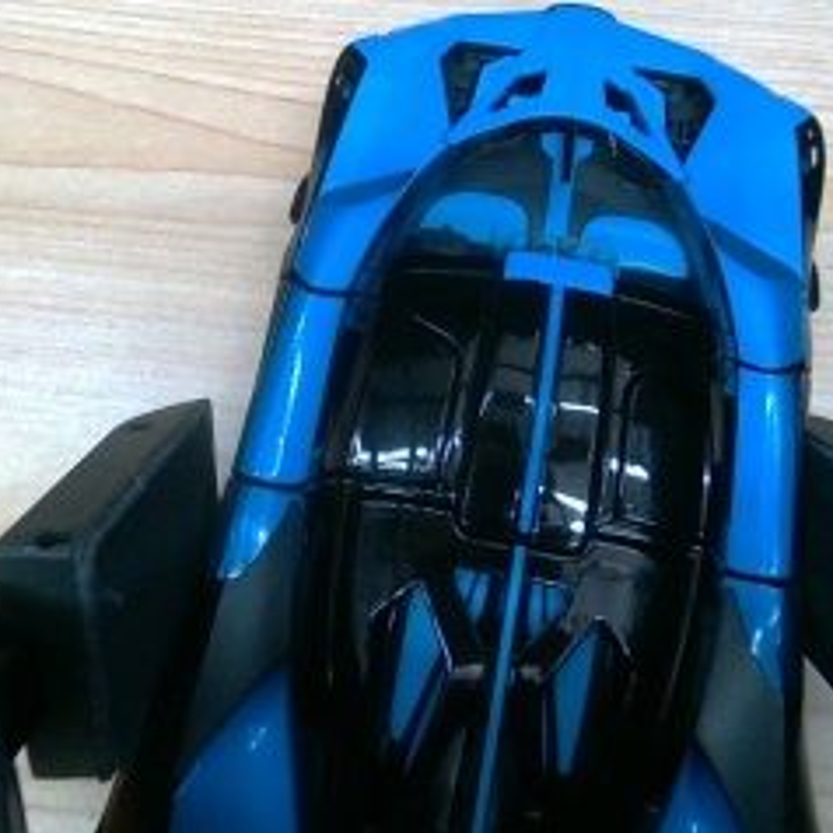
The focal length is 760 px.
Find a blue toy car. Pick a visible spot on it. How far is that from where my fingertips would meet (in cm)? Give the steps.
Where the fingertips would meet: at (464, 463), depth ≈ 11.2 cm
Blue toy car: at (512, 491), depth ≈ 7.6 cm
Ahead = object depth - fingertip depth = 7.6 - 11.2 = -3.6 cm
Right of the fingertips ≈ 0.2 cm
Down from the fingertips ≈ 0.1 cm
Distance = sqrt(ahead^2 + right^2 + down^2) = sqrt((-3.6)^2 + 0.2^2 + 0.1^2) = 3.6 cm
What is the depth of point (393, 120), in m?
0.09
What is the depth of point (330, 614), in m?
0.07
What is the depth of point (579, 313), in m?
0.08
